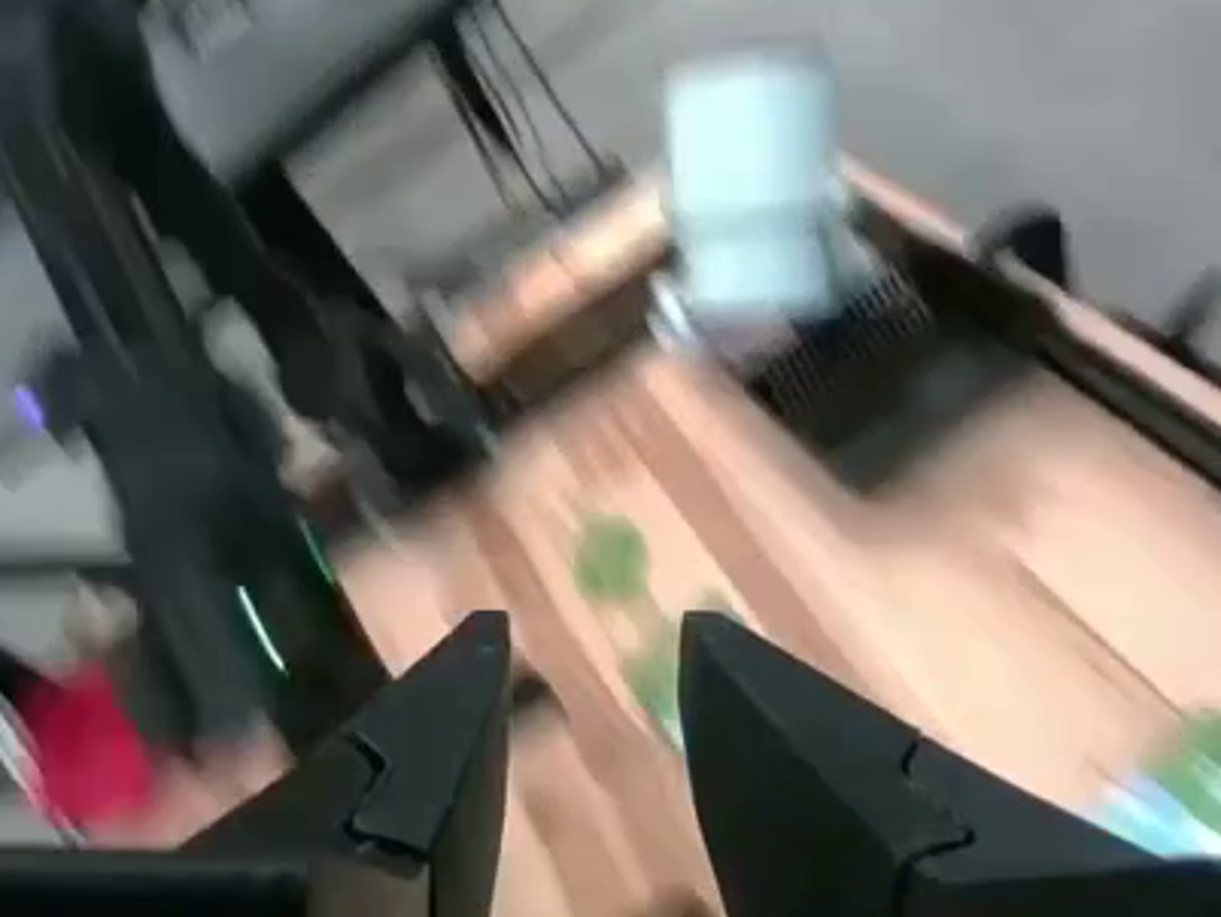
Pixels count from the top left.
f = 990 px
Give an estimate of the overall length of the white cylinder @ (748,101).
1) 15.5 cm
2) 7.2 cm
1
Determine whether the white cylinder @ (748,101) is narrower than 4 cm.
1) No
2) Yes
1
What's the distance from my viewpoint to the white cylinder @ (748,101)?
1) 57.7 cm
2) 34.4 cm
1
